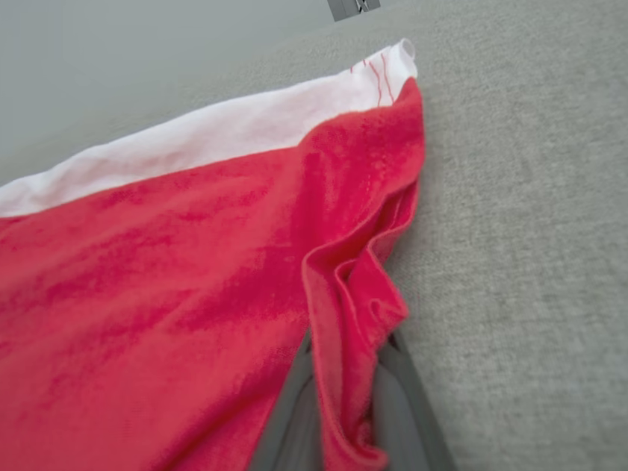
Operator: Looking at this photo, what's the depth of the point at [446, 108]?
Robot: 132 mm
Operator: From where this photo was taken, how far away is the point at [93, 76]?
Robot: 659 mm
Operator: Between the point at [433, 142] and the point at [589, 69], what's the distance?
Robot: 58 mm
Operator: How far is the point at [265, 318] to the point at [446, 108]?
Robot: 97 mm
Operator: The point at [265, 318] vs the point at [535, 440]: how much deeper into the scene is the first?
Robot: 37 mm
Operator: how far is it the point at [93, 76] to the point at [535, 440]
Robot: 784 mm
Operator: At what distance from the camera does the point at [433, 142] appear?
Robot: 123 mm
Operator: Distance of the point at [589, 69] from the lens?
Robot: 118 mm
